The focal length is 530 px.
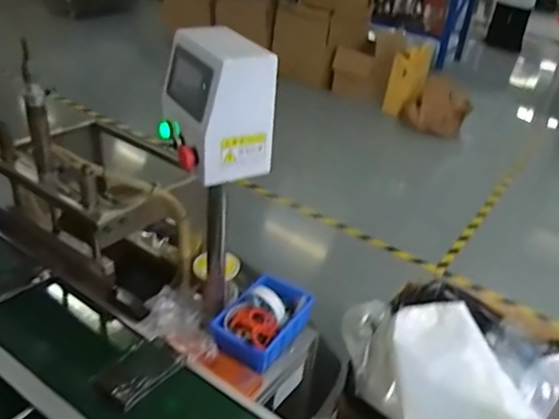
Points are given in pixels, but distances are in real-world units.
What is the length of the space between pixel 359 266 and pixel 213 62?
1.931 m

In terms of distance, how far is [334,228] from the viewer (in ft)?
8.823

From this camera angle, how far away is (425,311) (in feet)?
4.145

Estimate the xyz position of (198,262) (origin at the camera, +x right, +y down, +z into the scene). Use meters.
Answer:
(-0.169, 0.109, 1.134)

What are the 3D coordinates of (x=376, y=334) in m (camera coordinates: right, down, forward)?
(0.232, 0.296, 1.259)

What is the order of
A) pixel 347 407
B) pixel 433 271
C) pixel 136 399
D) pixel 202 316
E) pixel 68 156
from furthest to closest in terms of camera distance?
pixel 433 271 → pixel 347 407 → pixel 202 316 → pixel 68 156 → pixel 136 399

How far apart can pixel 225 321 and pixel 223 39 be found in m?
0.545

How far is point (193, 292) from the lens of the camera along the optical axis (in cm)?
117.6

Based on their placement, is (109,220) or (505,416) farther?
(505,416)

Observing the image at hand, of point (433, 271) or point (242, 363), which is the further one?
point (433, 271)

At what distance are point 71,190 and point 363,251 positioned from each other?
1815 mm

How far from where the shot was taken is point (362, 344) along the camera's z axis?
123.1 cm

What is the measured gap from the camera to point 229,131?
80.6 centimetres

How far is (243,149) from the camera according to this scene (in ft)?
2.750

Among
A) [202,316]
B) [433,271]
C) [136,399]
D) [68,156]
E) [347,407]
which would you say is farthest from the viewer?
[433,271]

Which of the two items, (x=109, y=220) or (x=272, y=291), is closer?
(x=109, y=220)

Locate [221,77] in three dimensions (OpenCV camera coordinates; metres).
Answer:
(-0.081, -0.188, 0.759)

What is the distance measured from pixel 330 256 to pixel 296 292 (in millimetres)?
1596

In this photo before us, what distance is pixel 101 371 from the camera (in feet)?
2.918

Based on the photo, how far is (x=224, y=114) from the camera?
0.788 metres

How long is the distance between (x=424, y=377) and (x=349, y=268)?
1.485 metres

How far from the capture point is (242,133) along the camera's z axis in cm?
81.2

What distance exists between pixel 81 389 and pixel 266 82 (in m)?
0.571
